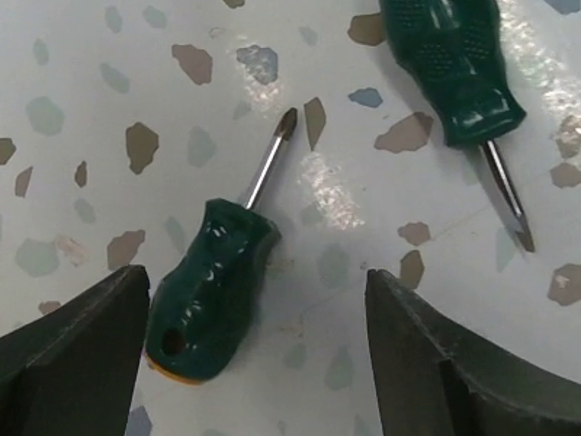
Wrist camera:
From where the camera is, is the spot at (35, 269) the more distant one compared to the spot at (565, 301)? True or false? true
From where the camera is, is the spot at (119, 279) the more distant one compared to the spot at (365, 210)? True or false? false
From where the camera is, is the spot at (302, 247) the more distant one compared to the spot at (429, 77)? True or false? true
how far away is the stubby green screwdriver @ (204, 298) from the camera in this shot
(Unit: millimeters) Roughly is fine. 181 mm
